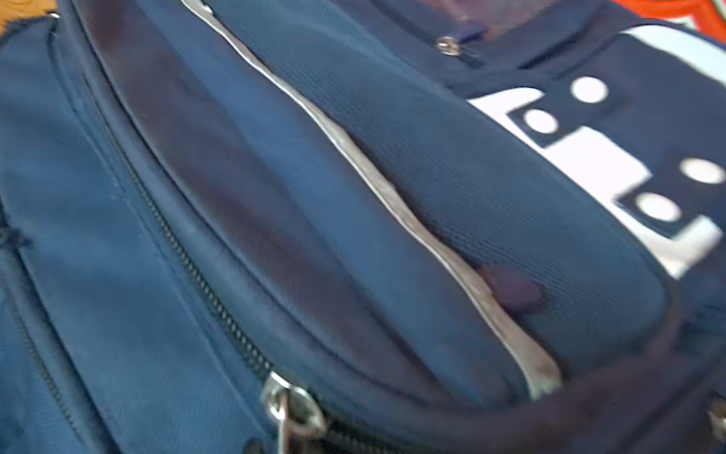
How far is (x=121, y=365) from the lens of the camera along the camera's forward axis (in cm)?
11.3

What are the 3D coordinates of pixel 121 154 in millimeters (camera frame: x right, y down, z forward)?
(-71, -20, 129)

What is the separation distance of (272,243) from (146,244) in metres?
0.037

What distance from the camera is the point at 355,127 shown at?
182mm

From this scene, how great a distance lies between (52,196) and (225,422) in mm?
82

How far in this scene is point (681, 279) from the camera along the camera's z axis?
0.199 meters

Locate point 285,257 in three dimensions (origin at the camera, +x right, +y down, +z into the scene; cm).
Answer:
(-2.0, 0.7, 12.0)

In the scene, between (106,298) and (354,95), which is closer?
(106,298)

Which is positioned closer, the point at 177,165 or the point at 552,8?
the point at 177,165

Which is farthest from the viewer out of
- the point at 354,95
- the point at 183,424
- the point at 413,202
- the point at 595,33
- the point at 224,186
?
the point at 595,33

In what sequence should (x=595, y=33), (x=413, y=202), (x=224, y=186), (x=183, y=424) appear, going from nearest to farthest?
(x=183, y=424) → (x=224, y=186) → (x=413, y=202) → (x=595, y=33)

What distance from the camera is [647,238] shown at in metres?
0.210

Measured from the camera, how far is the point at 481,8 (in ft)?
1.053

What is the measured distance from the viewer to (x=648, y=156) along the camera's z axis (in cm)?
24.4

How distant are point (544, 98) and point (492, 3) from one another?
9.8 centimetres

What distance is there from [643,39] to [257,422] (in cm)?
31.6

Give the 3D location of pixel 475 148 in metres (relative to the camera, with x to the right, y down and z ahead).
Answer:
(0.041, -0.029, 0.190)

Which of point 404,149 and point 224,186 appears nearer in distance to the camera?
point 224,186

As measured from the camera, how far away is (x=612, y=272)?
17.9 cm

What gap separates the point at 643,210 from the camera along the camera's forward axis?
220 millimetres

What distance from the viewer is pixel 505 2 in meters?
0.328

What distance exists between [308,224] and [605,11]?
296 millimetres
